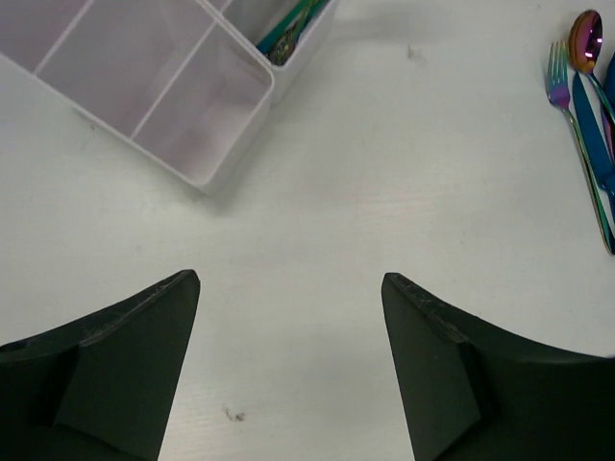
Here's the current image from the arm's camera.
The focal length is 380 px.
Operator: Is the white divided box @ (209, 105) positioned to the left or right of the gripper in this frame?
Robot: In this image, the white divided box sits on the gripper's left.
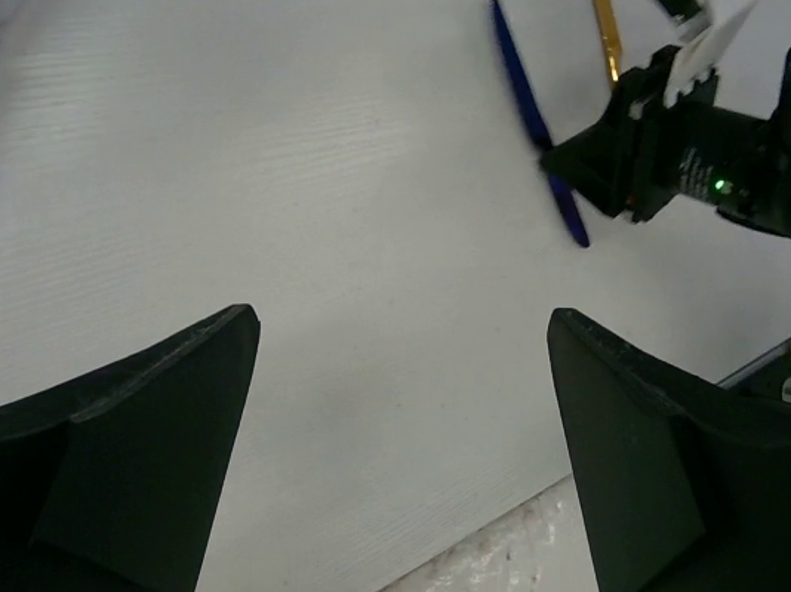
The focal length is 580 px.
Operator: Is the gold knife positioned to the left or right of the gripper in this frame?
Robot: In this image, the gold knife sits on the gripper's right.
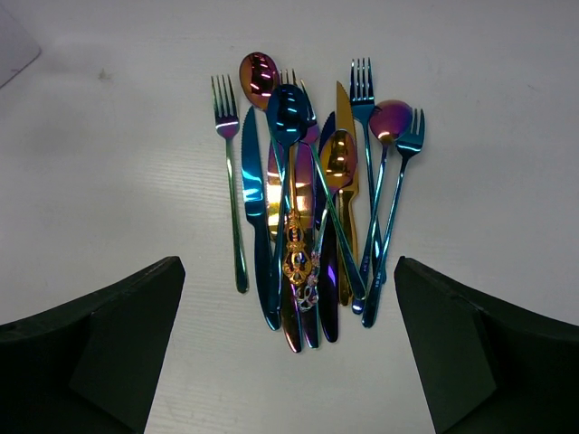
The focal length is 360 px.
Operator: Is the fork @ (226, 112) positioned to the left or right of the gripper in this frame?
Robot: In this image, the fork @ (226, 112) sits on the gripper's left.
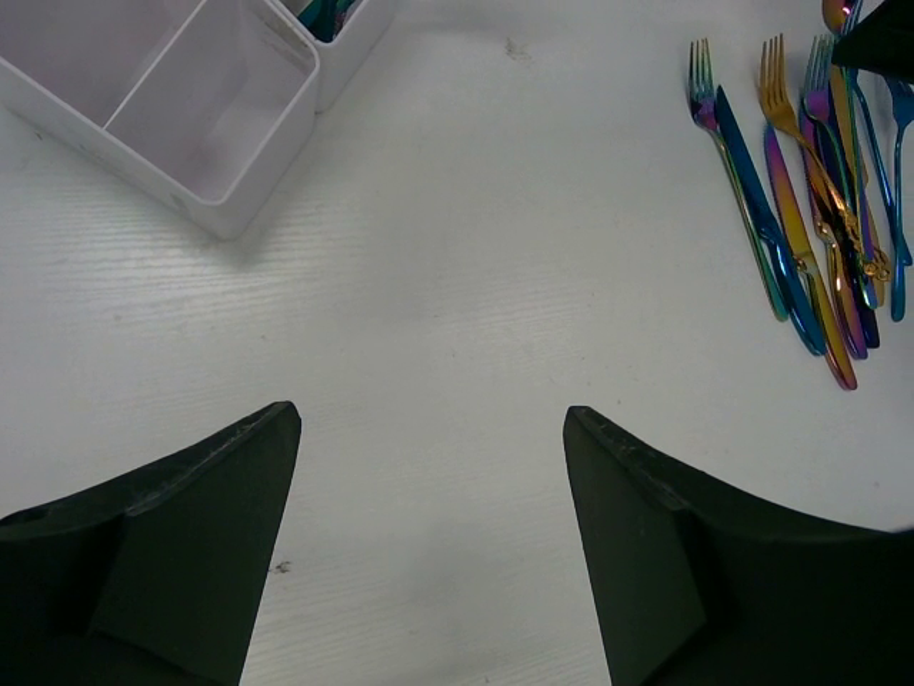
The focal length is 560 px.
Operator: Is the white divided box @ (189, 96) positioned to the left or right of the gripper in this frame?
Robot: In this image, the white divided box @ (189, 96) sits on the gripper's left.
